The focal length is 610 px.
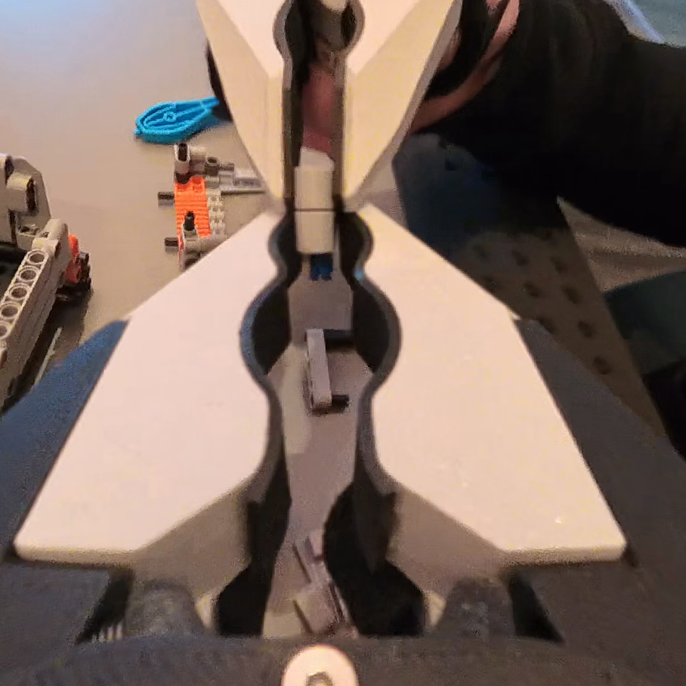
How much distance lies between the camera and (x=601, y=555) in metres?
0.067

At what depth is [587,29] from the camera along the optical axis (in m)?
0.275

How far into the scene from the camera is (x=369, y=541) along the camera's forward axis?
0.267 ft

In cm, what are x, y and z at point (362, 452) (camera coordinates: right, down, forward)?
(0.2, 1.2, 7.7)

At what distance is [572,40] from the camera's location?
0.270 metres

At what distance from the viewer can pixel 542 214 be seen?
0.351 m

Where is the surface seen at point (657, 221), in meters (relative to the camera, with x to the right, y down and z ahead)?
(0.195, -0.080, 0.378)

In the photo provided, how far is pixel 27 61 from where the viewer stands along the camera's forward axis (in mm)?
343

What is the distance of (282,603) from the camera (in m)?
0.226

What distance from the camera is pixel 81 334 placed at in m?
0.260

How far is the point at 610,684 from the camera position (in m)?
0.054

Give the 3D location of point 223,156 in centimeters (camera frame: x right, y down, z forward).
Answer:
(-7.1, -11.2, 34.0)
